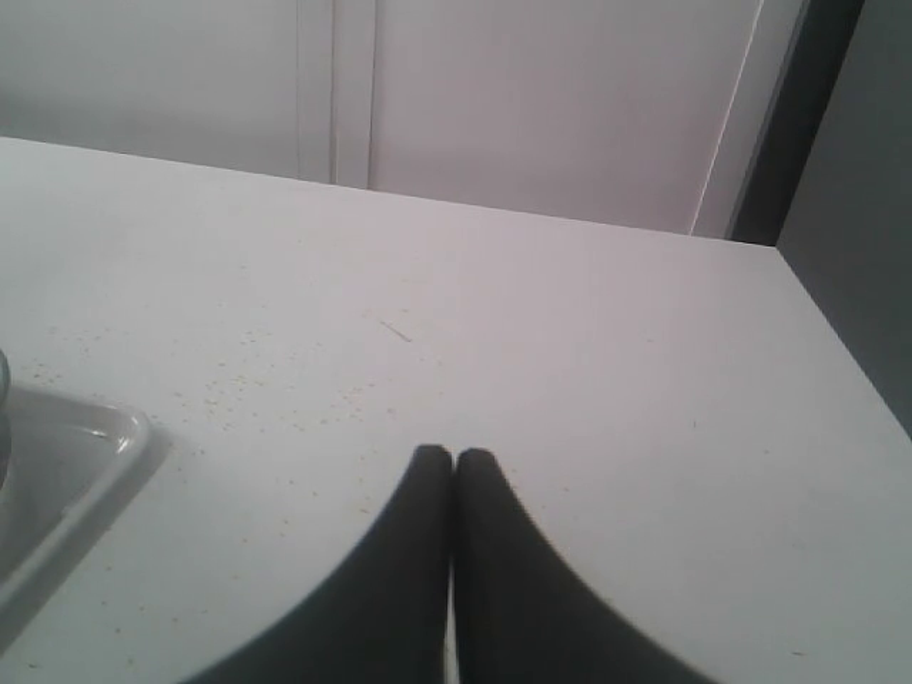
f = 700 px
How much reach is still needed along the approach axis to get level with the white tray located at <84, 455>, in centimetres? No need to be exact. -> 22
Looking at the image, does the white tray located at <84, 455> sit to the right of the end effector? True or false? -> false
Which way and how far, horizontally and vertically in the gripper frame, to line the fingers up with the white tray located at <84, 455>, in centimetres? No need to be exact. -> 19 left, 13 down
